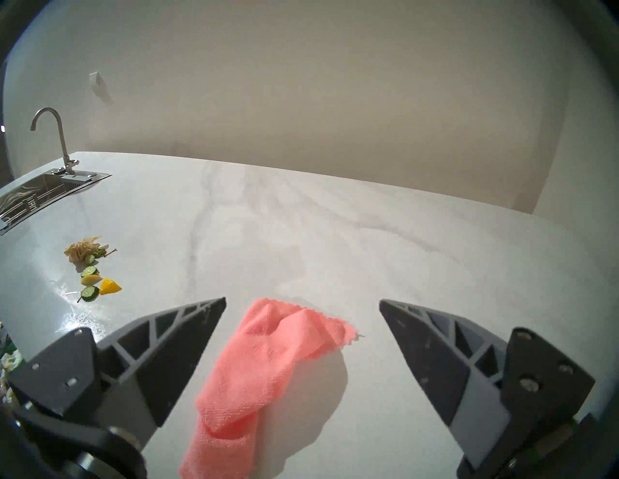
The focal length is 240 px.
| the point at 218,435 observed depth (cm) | 16.5 |
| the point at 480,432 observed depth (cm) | 4.8 |
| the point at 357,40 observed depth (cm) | 71.4 |
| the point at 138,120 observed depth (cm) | 102.4 |
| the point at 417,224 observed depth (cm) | 57.2 |
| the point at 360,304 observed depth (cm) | 34.3 |
